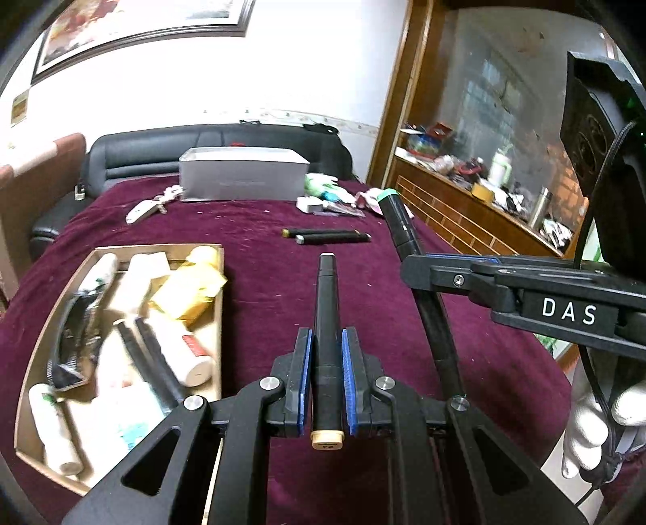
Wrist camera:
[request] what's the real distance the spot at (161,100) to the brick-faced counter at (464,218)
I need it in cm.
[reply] 192.4 cm
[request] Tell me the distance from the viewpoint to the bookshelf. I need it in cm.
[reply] bookshelf not visible
